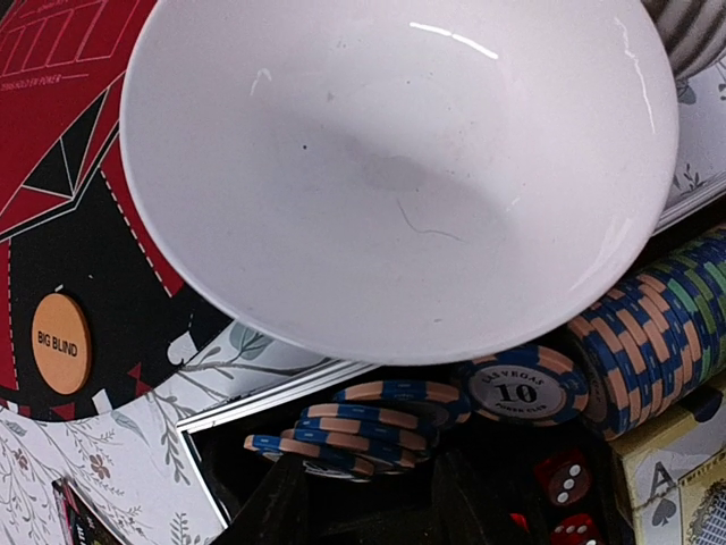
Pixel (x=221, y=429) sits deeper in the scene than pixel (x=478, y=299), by 0.03 m.
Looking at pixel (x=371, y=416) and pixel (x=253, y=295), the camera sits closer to pixel (x=253, y=295).
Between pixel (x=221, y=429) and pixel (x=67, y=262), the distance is 0.12 m.
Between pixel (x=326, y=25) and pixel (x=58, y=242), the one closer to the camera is pixel (x=326, y=25).
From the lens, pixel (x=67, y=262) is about 0.15 m away.
